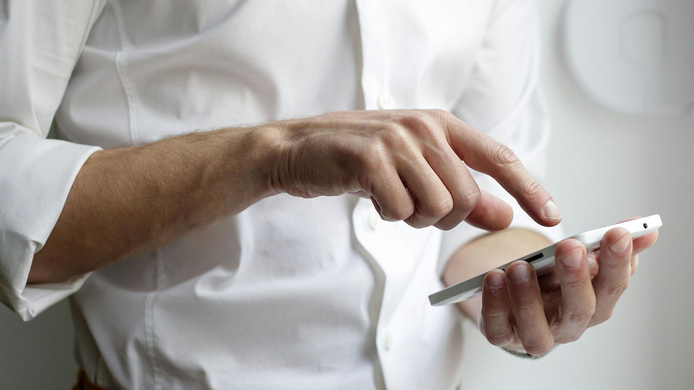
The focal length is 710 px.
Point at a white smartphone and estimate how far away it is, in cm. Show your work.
Location: (543, 259)
Edge pixels: (429, 301), (658, 216)
Span in the image = sqrt((658 - 429)^2 + (301 - 216)^2) = 244 px
True span: about 13.4 cm
Distance = focal length * true span / span in the image = 710 * 13.4 / 244 = 39.0 cm
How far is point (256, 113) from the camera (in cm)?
49.4
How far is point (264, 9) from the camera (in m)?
0.48
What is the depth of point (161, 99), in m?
0.48
